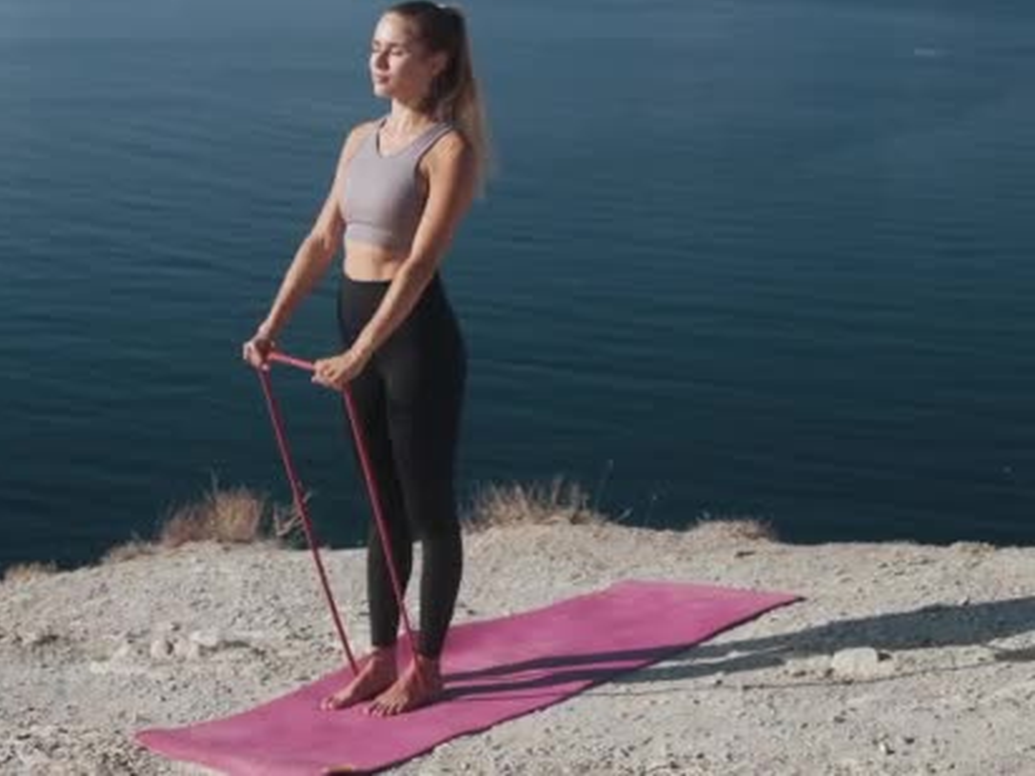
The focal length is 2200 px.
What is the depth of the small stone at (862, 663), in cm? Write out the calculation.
Endpoints: (828, 666), (895, 661)
True span: about 21.3 cm
Span in pixels = sqrt((895 - 828)^2 + (666 - 661)^2) = 67 px
Distance = focal length * true span / span in pixels = 2200 * 21.3 / 67 = 699.4 cm
